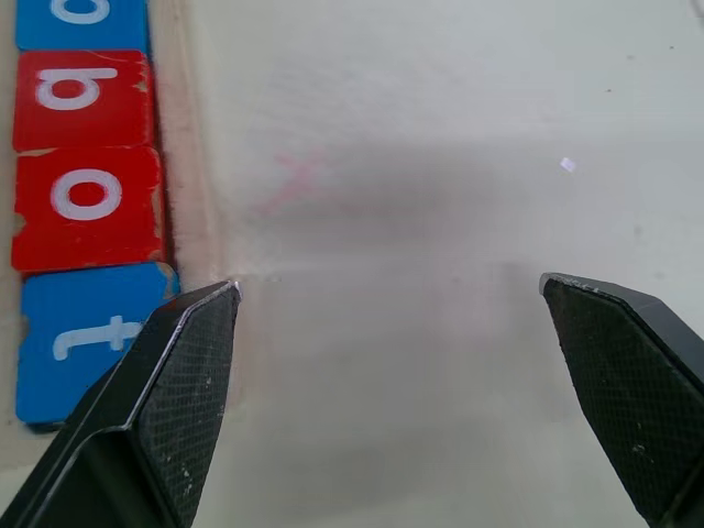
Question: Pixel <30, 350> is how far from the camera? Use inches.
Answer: 3 in

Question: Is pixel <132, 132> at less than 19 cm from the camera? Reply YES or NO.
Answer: YES

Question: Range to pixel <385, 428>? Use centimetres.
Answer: 10 cm

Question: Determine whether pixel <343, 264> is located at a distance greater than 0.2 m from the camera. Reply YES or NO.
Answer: NO

